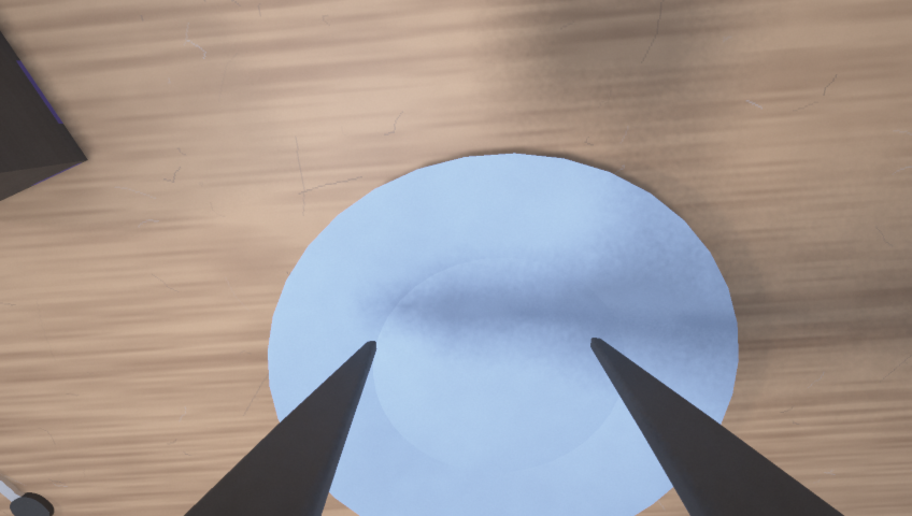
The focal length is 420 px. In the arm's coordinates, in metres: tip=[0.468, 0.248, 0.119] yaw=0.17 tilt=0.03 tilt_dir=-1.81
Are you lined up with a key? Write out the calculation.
Key: at (25, 501)
Spot straight below the gripper: (479, 302)
Gap right in the image ≈ -0.256 m
Gap up in the image ≈ -0.124 m
Image right, in the arm's axes = (cos(yaw), sin(yaw)) = (cos(0.17), sin(0.17)) = (0.986, 0.169)
Image up, in the arm's axes = (-sin(yaw), cos(yaw)) = (-0.169, 0.986)
Move = gap right · image right + gap up · image up = -0.256 · (0.986, 0.169) + (-0.124) · (-0.169, 0.986) = (-0.231, -0.166) m
Target = tip + move = (0.468, 0.248) + (-0.231, -0.166) = (0.237, 0.082) m
Length of the move = √((-0.231)² + (-0.166)²) = 0.284 m
Lined up (within 0.02 m)? 0.284 ≥ 0.02, so no
